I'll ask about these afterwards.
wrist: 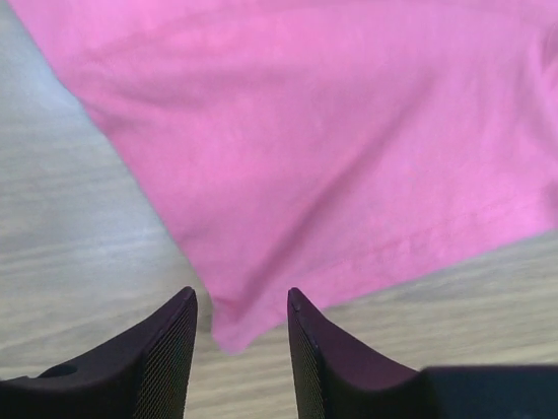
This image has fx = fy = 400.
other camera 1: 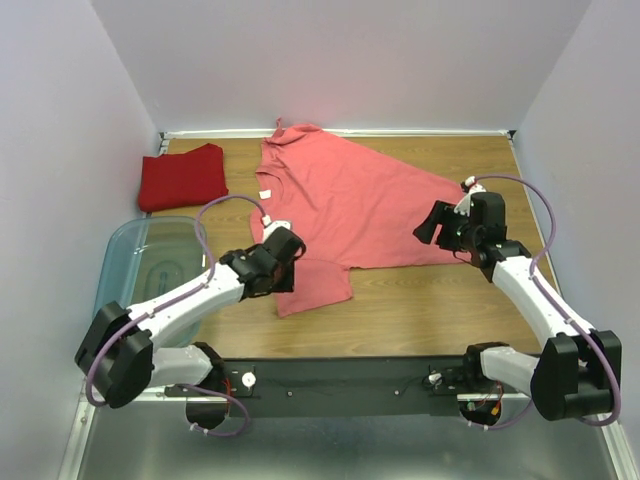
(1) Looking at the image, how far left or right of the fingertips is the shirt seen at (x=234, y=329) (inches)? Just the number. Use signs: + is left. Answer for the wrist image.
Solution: +0.2
